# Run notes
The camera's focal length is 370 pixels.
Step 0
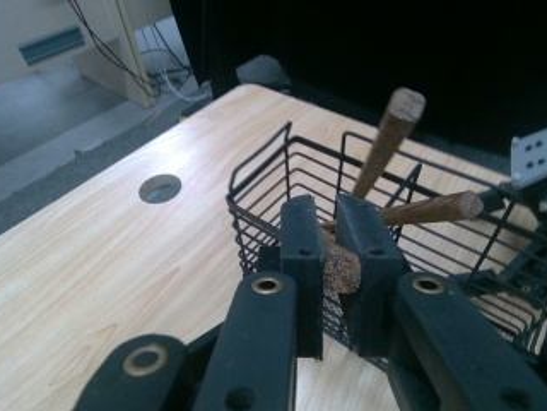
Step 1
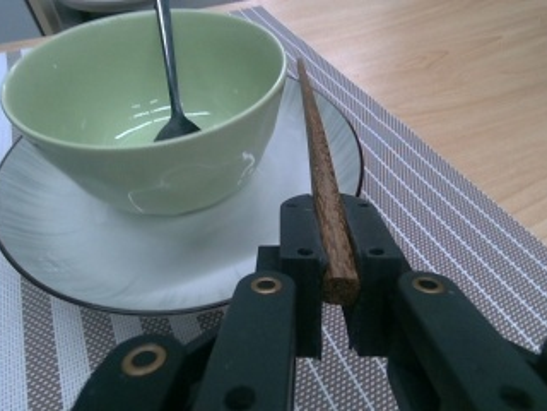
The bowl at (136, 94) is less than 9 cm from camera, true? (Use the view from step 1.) no
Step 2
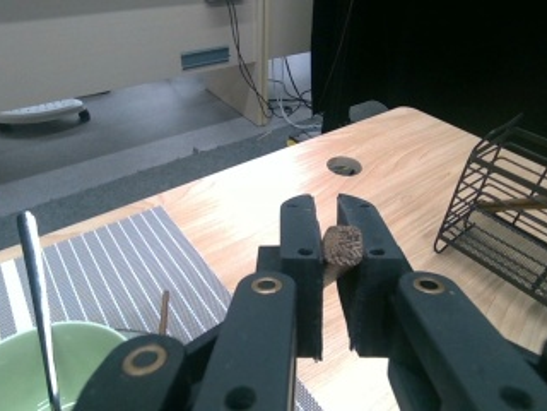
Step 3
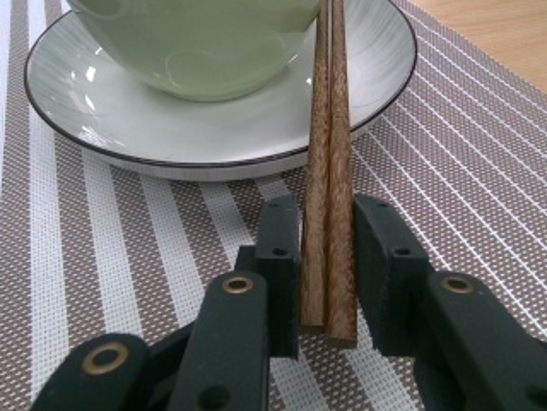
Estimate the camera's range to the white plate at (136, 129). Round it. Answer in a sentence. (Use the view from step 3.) Looking through the camera, the white plate at (136, 129) is about 17 cm away.
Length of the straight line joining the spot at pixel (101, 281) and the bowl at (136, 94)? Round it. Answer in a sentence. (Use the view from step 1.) The distance of the spot at pixel (101, 281) from the bowl at (136, 94) is about 11 cm.
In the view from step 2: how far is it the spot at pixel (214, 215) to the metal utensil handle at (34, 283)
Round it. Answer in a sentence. The 3D distance between the spot at pixel (214, 215) and the metal utensil handle at (34, 283) comes to 22 cm.
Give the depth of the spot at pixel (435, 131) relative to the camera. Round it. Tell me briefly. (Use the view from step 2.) The spot at pixel (435, 131) sits 62 cm from the camera.
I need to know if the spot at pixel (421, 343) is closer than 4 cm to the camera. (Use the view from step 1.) no
